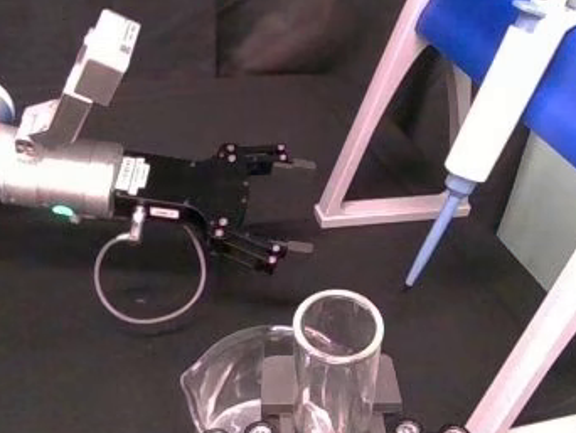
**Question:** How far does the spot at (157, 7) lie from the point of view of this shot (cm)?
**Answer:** 82.7 centimeters

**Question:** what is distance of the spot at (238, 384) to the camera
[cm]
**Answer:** 37.8 centimeters

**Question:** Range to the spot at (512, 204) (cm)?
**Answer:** 109.2 centimeters

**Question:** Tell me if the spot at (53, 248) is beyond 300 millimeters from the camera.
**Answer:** Yes

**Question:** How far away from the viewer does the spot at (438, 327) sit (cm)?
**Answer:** 56.9 centimeters

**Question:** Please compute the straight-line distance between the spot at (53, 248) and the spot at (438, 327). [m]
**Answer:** 0.344 meters

